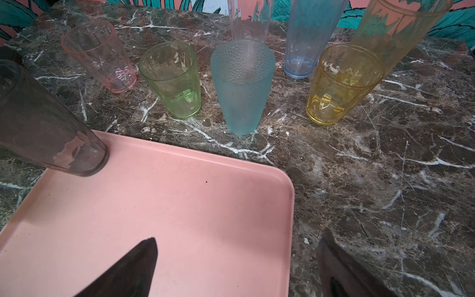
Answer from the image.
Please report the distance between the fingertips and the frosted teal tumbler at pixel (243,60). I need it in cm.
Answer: 22.1 centimeters
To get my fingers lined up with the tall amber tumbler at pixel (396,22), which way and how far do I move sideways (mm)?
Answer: Right: 199 millimeters
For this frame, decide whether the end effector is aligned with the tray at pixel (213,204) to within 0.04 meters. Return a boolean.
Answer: False
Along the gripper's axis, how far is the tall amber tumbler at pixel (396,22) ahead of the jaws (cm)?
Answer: 18.5 centimeters
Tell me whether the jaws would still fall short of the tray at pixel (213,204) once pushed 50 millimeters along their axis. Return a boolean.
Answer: True
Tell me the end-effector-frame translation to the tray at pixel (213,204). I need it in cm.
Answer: Left: 2.9 centimeters / down: 8.3 centimeters / forward: 12.3 centimeters
